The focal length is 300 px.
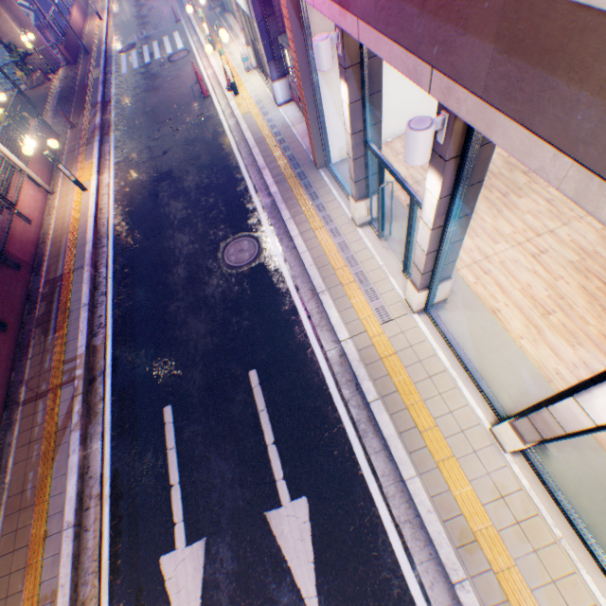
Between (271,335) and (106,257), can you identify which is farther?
(106,257)

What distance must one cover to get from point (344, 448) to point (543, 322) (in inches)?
180

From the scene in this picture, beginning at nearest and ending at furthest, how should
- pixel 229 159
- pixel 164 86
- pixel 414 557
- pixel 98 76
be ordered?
pixel 414 557 → pixel 229 159 → pixel 164 86 → pixel 98 76

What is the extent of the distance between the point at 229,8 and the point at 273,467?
82.1 ft

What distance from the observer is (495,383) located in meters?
5.56

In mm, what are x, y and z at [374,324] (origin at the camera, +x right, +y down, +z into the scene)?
(1566, 467, 6637)

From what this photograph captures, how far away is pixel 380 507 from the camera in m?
5.19

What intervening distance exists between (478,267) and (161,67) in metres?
20.6

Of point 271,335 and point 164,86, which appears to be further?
point 164,86

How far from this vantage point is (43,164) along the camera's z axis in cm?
1288

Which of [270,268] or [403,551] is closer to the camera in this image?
[403,551]

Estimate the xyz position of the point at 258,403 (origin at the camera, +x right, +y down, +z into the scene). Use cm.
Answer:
(-97, 218, 654)

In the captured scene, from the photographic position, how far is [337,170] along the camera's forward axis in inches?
371

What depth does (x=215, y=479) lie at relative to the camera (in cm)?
597

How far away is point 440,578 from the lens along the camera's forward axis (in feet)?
15.1

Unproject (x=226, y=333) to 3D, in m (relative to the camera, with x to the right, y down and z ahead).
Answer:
(-1.91, 0.77, 7.59)

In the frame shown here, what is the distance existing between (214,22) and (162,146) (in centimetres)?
1220

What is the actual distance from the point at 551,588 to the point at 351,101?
8069mm

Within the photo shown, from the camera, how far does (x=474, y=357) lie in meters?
5.86

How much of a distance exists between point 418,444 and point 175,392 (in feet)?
17.5

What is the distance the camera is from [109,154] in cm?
1359

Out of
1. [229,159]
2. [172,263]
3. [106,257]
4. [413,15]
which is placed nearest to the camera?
[413,15]

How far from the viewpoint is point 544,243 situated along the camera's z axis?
265 inches
